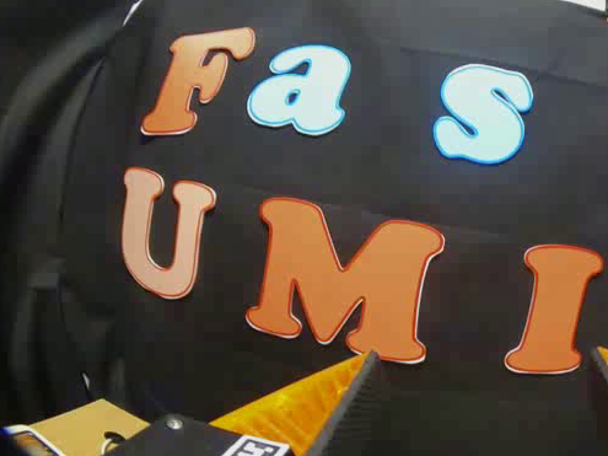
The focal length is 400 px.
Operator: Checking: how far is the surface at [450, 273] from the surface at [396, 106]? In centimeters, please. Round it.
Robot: My estimate is 39 cm.
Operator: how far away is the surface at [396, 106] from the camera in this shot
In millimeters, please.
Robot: Estimated at 757 mm.
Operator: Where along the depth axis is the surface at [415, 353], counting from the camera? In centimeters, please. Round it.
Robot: It's about 69 cm away.
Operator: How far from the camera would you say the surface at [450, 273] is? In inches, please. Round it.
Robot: Approximately 27 in.
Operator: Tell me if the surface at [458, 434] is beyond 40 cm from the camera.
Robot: Yes.
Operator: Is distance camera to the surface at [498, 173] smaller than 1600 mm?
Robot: Yes.
